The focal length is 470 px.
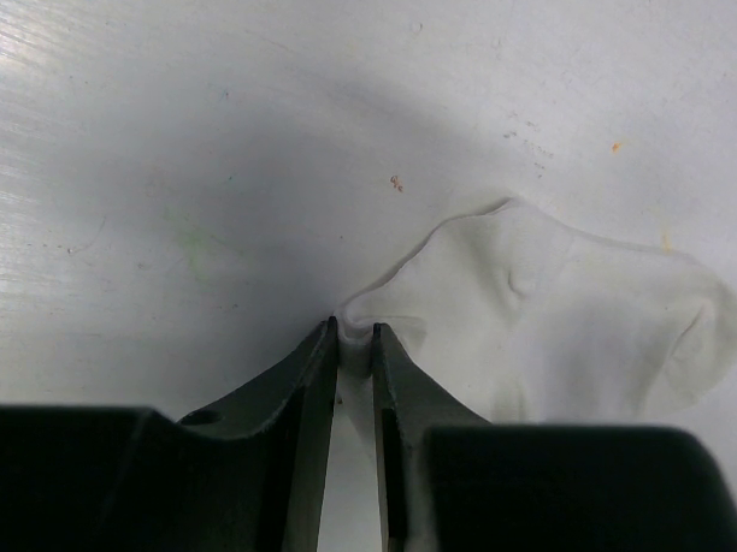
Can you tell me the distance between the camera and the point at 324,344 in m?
0.120

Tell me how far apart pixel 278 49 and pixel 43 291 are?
83 mm

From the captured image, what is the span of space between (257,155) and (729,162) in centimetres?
24.6

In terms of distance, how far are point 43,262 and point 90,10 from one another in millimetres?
57

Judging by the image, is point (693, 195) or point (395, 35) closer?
point (395, 35)

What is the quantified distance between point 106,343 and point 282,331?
0.047 m

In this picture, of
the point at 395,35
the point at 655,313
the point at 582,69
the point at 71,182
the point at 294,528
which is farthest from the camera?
the point at 655,313

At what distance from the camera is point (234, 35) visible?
0.378 feet

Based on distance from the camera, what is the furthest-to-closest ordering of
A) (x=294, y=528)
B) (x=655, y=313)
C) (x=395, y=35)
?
(x=655, y=313) → (x=395, y=35) → (x=294, y=528)

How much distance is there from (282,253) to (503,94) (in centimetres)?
9.2

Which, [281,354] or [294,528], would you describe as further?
[281,354]

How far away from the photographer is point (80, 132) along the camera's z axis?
0.106 meters

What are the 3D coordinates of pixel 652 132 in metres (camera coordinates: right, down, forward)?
(0.124, -0.062, 0.202)

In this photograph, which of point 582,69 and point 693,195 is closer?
point 582,69

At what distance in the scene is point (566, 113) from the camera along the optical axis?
17.5cm

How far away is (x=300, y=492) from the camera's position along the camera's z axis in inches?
3.18

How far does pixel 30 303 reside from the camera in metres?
0.111

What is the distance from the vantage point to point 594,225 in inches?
7.93

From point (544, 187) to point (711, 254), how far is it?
146mm

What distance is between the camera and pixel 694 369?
0.254 m

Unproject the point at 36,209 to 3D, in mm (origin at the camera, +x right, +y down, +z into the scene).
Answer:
(-75, -15, 106)

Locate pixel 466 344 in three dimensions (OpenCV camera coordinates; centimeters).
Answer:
(3.7, 2.6, 17.6)

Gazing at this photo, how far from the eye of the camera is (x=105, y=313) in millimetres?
119
